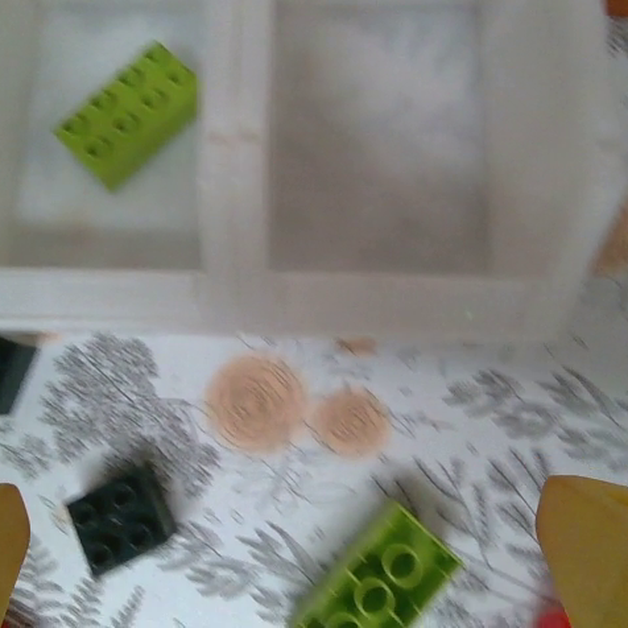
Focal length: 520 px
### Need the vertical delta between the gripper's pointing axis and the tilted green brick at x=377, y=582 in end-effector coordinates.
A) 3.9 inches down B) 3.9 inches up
A

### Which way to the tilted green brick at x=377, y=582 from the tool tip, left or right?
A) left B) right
B

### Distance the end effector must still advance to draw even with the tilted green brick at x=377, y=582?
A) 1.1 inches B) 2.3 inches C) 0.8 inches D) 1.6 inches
B

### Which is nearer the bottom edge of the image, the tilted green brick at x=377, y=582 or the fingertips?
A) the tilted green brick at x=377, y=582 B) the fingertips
A

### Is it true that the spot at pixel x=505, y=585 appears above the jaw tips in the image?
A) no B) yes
A

